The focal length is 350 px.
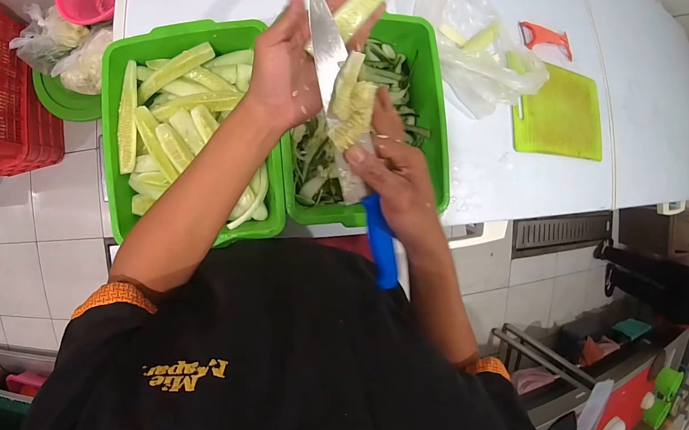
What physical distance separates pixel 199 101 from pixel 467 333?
1.475ft

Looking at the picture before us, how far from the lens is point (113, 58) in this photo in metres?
0.371

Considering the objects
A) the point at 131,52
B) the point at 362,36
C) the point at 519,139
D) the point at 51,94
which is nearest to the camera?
the point at 362,36

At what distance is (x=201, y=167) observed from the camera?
311 millimetres

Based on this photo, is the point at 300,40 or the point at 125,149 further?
the point at 125,149

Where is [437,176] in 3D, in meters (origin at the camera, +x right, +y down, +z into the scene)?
(0.139, -0.057, 0.514)

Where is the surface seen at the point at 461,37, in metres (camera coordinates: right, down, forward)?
(0.235, -0.333, 0.587)

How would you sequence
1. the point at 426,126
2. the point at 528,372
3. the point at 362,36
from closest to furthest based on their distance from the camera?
1. the point at 362,36
2. the point at 426,126
3. the point at 528,372

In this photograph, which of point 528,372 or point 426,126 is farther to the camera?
point 528,372

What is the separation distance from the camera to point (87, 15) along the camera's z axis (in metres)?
0.644

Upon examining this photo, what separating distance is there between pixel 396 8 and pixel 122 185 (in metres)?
0.543

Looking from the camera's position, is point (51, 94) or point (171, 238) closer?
point (171, 238)

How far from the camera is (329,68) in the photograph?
270 mm

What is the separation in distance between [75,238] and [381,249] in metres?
1.504

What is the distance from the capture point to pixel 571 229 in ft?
6.369

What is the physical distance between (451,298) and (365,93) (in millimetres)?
234

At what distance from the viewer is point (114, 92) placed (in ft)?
1.285

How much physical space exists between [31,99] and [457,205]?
1.481 m

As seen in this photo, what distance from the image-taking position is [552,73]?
67.0 centimetres

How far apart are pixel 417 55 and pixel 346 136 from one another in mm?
312

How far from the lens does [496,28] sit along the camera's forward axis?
605 mm

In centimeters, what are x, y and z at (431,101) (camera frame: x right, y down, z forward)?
(13.3, -16.7, 49.8)

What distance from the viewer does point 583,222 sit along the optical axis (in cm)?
199.2
